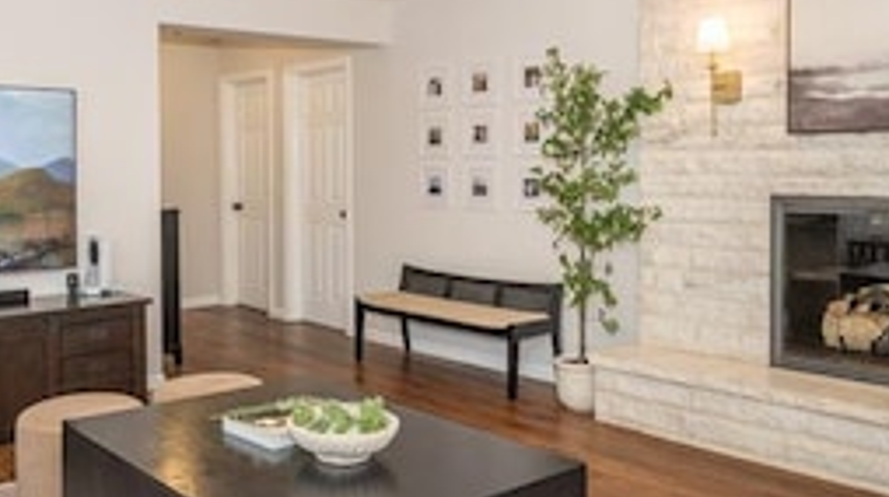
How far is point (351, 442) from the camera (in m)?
2.25
